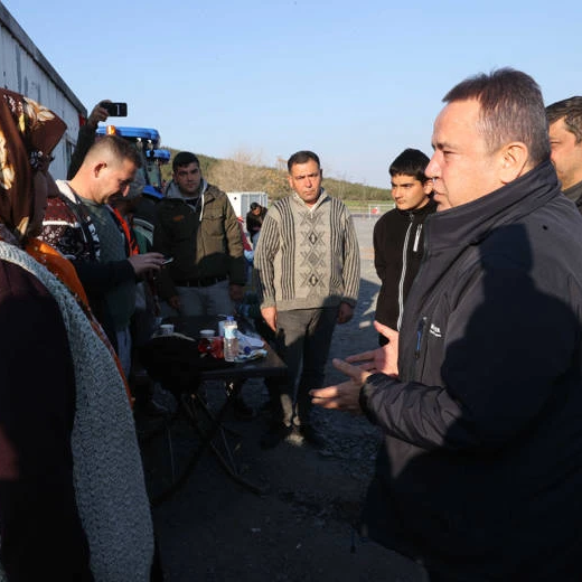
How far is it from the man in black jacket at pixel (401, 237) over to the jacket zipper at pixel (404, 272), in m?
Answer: around 0.27 metres
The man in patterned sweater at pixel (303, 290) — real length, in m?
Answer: around 1.71 metres
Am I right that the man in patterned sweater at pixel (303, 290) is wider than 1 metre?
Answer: no
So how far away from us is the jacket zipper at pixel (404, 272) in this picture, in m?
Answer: around 3.33 metres
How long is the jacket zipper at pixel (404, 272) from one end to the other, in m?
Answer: around 0.61 metres
